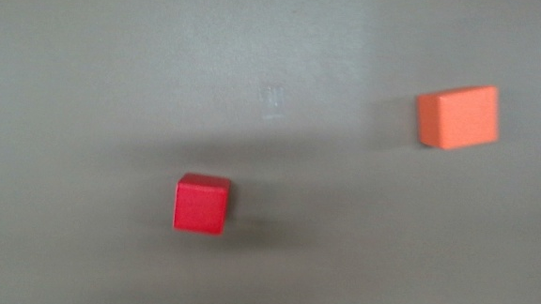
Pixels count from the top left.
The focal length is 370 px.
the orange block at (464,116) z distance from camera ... 326 mm.
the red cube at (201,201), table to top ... 45 mm.
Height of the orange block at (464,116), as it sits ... 45 mm.
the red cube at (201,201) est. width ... 50 mm.
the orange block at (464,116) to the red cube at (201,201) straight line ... 253 mm.
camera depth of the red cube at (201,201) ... 354 mm.
